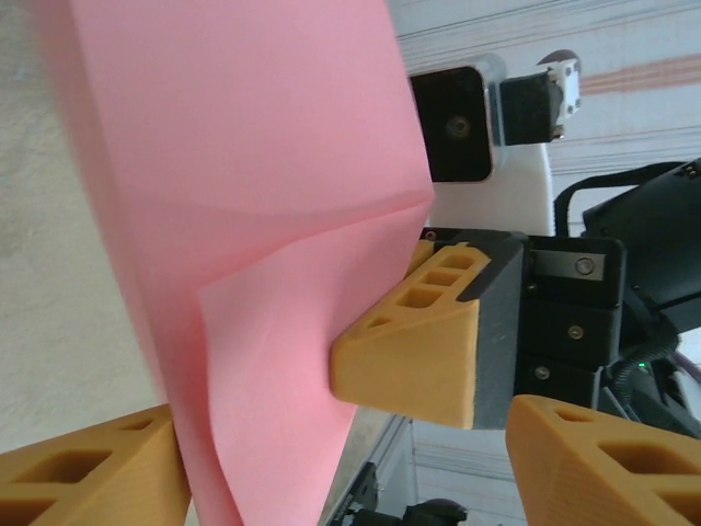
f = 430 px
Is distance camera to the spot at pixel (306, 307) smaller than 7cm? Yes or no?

No.

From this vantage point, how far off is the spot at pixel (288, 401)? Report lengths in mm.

It's about 100mm away.

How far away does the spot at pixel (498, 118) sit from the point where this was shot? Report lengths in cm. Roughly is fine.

The depth is 15cm.

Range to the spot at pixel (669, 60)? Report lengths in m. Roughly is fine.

0.54m from the camera.

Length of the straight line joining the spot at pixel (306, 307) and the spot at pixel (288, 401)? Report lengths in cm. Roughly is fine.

Roughly 2cm.

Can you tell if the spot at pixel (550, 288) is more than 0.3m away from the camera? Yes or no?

No.

